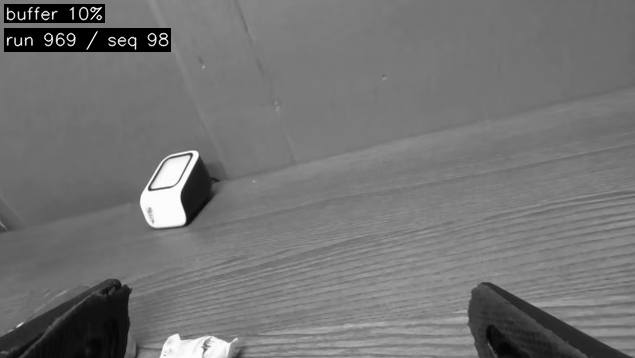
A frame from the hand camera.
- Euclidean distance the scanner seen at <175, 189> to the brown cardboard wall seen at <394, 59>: 16 inches
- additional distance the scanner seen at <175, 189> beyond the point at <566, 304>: 11 inches
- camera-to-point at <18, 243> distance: 29 inches
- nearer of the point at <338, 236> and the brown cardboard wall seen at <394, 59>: the point at <338, 236>
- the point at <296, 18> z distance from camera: 21 inches
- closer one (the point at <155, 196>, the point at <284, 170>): the point at <155, 196>
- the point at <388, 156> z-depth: 22 inches
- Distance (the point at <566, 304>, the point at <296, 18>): 19 inches
